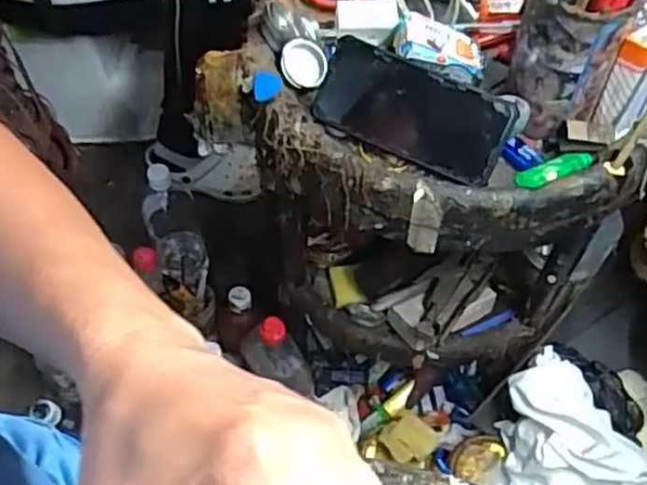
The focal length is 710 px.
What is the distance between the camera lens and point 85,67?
1.24 m

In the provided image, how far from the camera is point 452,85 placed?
1.941ft

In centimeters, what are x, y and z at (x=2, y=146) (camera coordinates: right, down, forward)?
(-16.4, -4.9, 36.6)

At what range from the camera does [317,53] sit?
0.67 metres

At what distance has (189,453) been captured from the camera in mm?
214

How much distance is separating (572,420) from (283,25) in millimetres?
524

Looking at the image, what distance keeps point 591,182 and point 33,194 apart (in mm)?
424

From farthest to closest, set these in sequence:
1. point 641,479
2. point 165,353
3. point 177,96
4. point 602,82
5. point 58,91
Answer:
1. point 58,91
2. point 177,96
3. point 641,479
4. point 602,82
5. point 165,353

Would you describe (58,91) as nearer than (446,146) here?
No

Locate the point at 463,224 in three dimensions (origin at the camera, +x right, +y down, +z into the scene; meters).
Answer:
(0.115, -0.015, 0.585)

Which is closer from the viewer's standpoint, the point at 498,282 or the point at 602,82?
the point at 602,82

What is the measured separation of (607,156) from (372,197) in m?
0.20

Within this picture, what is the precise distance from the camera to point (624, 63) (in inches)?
22.18

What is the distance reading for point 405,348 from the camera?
79.1cm

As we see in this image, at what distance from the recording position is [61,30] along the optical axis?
1060mm

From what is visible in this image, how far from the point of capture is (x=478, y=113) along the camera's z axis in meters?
0.58

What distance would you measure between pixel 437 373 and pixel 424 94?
1.554 feet

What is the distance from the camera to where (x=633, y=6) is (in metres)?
0.53

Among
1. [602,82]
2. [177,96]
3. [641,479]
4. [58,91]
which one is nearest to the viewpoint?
[602,82]

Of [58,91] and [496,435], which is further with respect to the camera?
[58,91]

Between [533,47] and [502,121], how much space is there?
0.07m

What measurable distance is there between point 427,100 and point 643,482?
0.50m

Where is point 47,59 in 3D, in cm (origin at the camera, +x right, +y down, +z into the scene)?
(-47.3, -31.4, 123.3)
